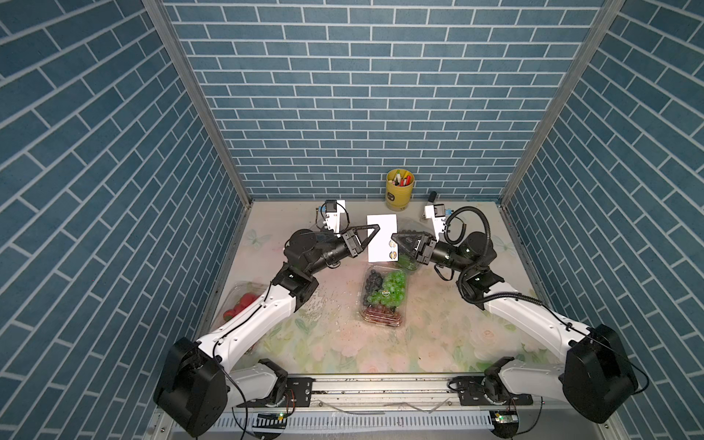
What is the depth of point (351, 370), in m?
0.794
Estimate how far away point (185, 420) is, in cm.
40.0
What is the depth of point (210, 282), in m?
0.997
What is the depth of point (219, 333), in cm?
45.2
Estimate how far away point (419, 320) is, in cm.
89.2
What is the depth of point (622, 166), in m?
0.698
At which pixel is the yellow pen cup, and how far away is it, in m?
(399, 186), 1.094 m
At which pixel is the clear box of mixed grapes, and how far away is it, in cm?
(384, 289), 87.2 cm
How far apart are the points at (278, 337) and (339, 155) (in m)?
0.702
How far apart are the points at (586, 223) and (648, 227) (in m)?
0.179
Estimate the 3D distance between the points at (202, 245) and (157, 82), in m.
0.502
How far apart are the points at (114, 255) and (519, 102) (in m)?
1.243
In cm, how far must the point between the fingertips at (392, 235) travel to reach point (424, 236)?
8.0
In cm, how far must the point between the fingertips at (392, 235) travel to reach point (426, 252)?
10.1
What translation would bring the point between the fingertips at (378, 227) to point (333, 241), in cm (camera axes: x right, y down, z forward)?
-10.8, 3.1, -4.5
